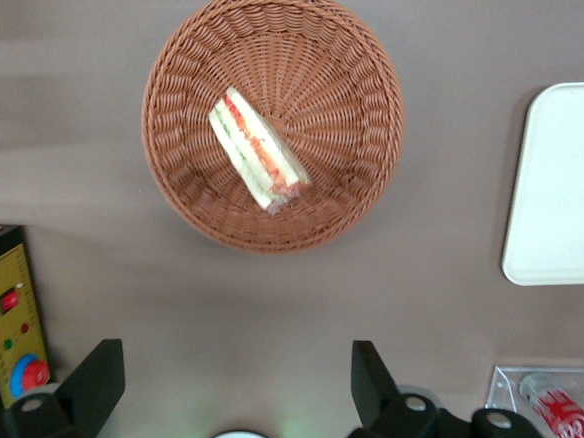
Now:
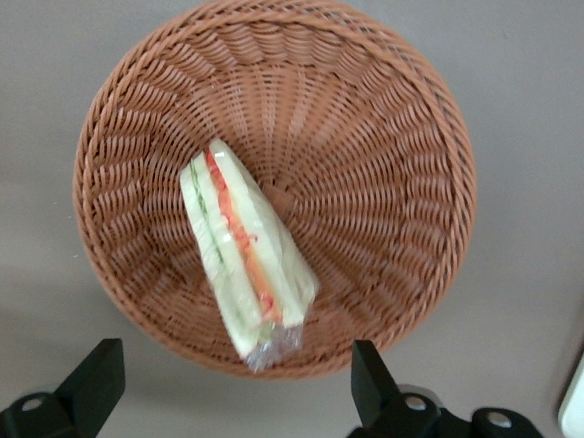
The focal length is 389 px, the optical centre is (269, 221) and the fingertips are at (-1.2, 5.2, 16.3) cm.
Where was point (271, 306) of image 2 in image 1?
[278, 174]
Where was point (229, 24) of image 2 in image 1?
[230, 10]
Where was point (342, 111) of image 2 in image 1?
[310, 58]
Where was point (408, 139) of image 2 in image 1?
[356, 71]
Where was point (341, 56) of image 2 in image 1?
[303, 21]
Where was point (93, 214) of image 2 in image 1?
[155, 148]
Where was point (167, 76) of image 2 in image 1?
[194, 50]
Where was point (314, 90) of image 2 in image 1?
[289, 47]
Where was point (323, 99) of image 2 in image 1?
[296, 52]
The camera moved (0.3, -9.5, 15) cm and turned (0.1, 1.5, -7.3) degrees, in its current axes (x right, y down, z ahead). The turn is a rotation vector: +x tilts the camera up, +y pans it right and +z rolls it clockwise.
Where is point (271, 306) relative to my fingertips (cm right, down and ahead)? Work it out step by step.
In image 1: (278, 174)
Lens distortion: small
With the camera's turn undone = (278, 174) rotated by (-0.1, -1.5, 7.3) degrees = (274, 176)
Shift in y = 176 - 306 = -130 px
Pixels from centre = 176 - 221 = -45 px
Depth = (focal length * move down - pixels from centre * move ahead) / shift = (389 * (-9.5) - (-45) * 15) / (-130) = (-3695.5 - (-675)) / (-130) = -3020.5 / (-130) = 23.2 cm
Right of the camera = (x - centre x) * depth / focal length = (271 - 269) * 23.2 / 389 = 0.1 cm
Down from the camera = (y - centre y) * depth / focal length = (306 - 221) * 23.2 / 389 = 5.1 cm
From the fingertips = (right, down, depth) - fingertips = (0.1, 5.1, 23.2) - (-1.2, 5.2, 16.3) = (1.3, -0.1, 6.9) cm
Between the fingers? no
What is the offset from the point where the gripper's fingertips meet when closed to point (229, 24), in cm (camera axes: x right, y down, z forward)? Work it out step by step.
In image 1: (230, 10)
Lens distortion: small
With the camera's turn undone = (230, 10) rotated by (-0.1, -1.5, 7.3) degrees = (247, 7)
Shift in x = 247 - 229 = 18 px
Pixels from centre = 247 - 269 = -22 px
Depth = (focal length * move right - pixels from centre * move ahead) / shift = (389 * 0.3 - (-22) * 15) / 18 = (116.7 - (-330)) / 18 = 446.7 / 18 = 24.8 cm
Right of the camera = (x - centre x) * depth / focal length = (229 - 269) * 24.8 / 389 = -2.6 cm
Down from the camera = (y - centre y) * depth / focal length = (24 - 221) * 24.8 / 389 = -12.6 cm
From the fingertips = (right, down, depth) - fingertips = (-2.6, -12.6, 24.8) - (-1.2, 5.2, 16.3) = (-1.4, -17.8, 8.5) cm
Between the fingers? no
